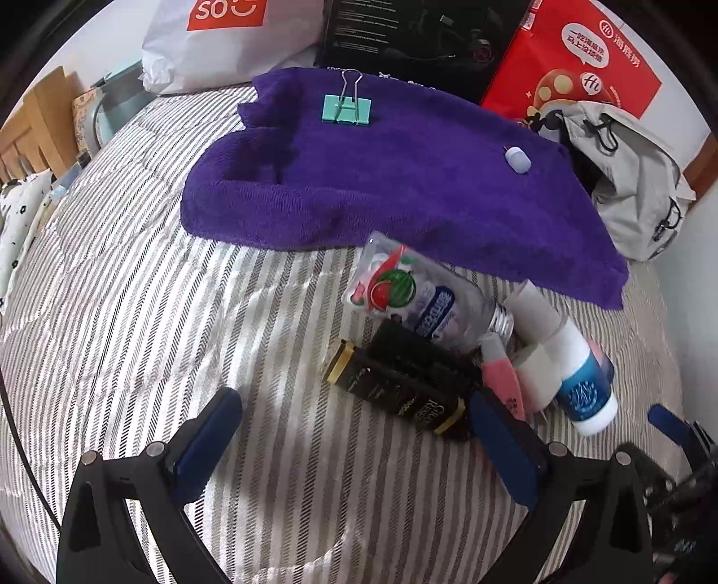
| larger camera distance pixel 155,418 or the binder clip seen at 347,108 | binder clip seen at 347,108 |
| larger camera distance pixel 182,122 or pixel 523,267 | pixel 182,122 |
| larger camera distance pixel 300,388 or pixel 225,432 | pixel 300,388 |
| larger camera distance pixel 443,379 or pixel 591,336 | pixel 591,336 |
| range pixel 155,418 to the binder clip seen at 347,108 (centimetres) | 26.2 |
